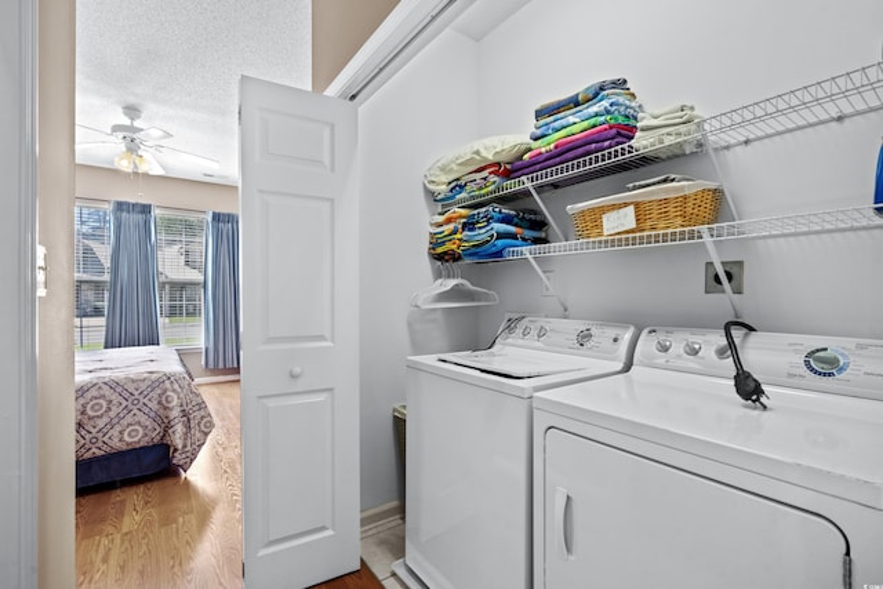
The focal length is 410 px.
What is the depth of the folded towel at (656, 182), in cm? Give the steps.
Edge pixels: (625, 188), (693, 177)
Real span: about 21.7 cm
Span in the image = sqrt((693 - 625)^2 + (188 - 177)^2) = 69 px
Depth = focal length * real span / span in the image = 410 * 21.7 / 69 = 128.9 cm
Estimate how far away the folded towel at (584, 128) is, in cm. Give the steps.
Edge pixels: (533, 139), (636, 117)
Real span: about 38.5 cm
Span in the image = sqrt((636 - 533)^2 + (139 - 117)^2) = 105 px
Depth = focal length * real span / span in the image = 410 * 38.5 / 105 = 150.3 cm
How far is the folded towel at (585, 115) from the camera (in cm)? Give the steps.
Edge pixels: (533, 130), (640, 111)
Real span: about 39.5 cm
Span in the image = sqrt((640 - 533)^2 + (130 - 111)^2) = 109 px
Depth = focal length * real span / span in the image = 410 * 39.5 / 109 = 148.6 cm
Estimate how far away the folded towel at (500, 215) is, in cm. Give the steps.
Edge pixels: (466, 217), (544, 218)
Real span: about 37.1 cm
Span in the image = sqrt((544 - 466)^2 + (218 - 217)^2) = 78 px
Depth = focal length * real span / span in the image = 410 * 37.1 / 78 = 195.0 cm
